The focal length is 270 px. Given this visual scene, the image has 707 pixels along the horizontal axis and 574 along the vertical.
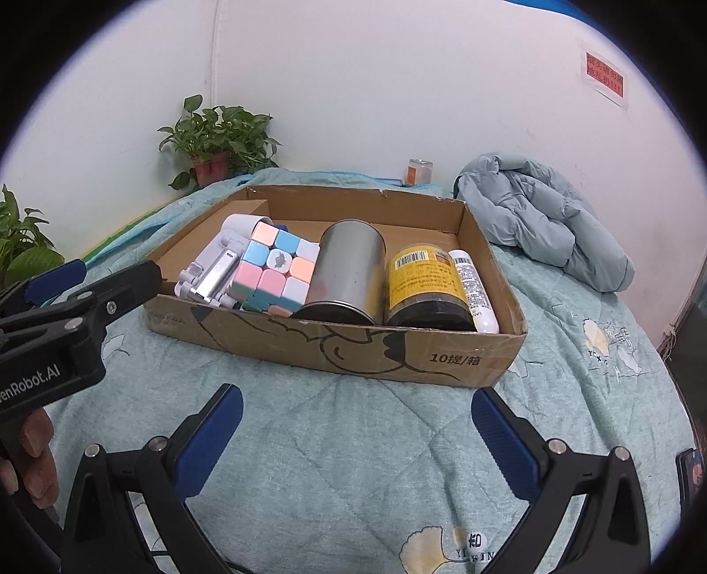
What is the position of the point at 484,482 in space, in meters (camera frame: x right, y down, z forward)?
(0.102, 0.142, 0.166)

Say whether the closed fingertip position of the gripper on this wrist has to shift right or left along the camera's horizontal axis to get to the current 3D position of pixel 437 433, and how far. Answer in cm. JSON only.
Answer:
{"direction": "right", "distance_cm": 6.9}

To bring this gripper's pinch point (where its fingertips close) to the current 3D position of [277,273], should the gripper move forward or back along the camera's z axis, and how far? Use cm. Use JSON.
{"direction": "forward", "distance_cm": 6.9}

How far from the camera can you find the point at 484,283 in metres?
0.33

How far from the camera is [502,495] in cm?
15.5

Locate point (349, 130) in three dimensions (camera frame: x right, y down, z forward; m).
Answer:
(-0.026, -0.640, 0.846)

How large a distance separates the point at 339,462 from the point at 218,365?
6.37 inches

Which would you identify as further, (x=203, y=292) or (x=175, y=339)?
(x=175, y=339)

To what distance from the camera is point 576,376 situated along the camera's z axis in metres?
0.24

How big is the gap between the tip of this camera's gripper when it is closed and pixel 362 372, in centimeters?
12.9

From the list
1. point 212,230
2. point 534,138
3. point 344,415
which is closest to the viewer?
point 344,415

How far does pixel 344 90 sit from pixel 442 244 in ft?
2.47

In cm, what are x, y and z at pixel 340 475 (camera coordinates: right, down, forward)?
(-1.3, 13.1, 18.1)

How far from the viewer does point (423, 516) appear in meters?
0.15

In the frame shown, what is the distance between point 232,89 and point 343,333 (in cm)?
116.4

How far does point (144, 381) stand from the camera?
0.738ft

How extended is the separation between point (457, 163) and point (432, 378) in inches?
35.41

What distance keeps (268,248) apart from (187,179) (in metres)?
1.03

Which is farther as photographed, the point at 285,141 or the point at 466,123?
the point at 285,141

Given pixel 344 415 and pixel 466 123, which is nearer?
pixel 344 415

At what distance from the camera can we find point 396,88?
72.3 cm

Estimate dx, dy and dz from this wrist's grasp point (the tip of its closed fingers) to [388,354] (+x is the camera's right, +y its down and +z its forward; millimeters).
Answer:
(27, 6, 101)

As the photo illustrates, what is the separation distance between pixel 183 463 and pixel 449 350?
206 mm

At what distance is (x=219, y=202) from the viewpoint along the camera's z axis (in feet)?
1.40

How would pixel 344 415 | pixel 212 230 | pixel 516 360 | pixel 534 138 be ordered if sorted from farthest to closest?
pixel 534 138, pixel 212 230, pixel 516 360, pixel 344 415

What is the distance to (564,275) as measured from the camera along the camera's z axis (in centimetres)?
45.0

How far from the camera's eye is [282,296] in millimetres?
197
